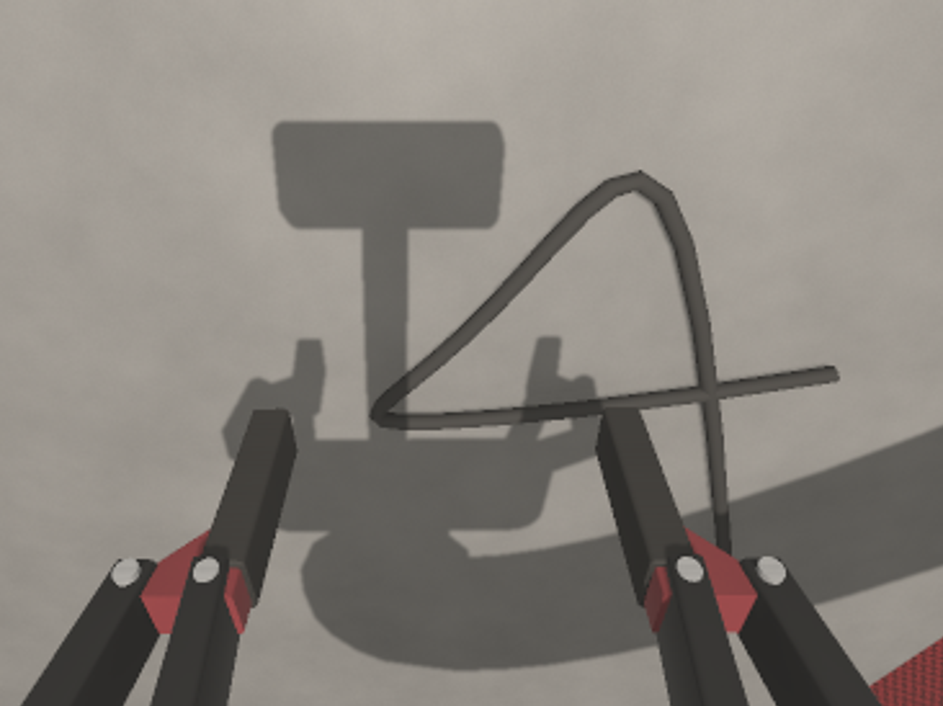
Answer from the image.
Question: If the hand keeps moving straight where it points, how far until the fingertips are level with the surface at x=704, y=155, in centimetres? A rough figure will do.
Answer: 7 cm

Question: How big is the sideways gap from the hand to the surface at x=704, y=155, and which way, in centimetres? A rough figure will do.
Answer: right 8 cm

